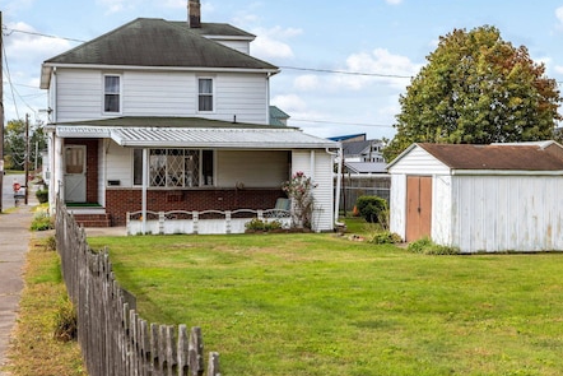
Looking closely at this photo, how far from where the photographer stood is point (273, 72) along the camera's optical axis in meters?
28.7

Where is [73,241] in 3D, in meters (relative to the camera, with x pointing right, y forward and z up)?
(-2.67, 9.28, -0.69)

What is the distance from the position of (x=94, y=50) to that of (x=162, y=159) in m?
5.99

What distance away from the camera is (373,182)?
40.3 m

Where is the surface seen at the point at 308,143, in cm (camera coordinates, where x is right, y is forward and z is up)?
(87, 2357, 143)

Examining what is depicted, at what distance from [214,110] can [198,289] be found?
1723cm

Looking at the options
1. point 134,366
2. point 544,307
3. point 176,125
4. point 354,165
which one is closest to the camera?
point 134,366

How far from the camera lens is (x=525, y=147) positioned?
20.0 m

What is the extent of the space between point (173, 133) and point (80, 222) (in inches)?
164

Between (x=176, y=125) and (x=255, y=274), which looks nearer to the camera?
(x=255, y=274)

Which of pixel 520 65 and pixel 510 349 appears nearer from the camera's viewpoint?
pixel 510 349

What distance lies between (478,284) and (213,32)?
75.8 feet

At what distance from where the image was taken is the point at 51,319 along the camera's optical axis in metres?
9.41

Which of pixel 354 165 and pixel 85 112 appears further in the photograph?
pixel 354 165

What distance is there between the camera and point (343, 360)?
24.7 feet

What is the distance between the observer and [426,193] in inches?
765

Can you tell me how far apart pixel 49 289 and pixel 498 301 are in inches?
280

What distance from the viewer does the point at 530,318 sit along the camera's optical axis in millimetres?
10031

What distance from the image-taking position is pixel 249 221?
2351 centimetres

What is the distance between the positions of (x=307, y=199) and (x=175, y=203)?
4.52 metres

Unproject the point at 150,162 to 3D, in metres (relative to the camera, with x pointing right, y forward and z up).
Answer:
(-4.39, 24.48, 0.86)

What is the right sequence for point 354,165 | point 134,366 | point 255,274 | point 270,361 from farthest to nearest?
point 354,165
point 255,274
point 270,361
point 134,366

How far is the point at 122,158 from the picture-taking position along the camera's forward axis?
80.7ft
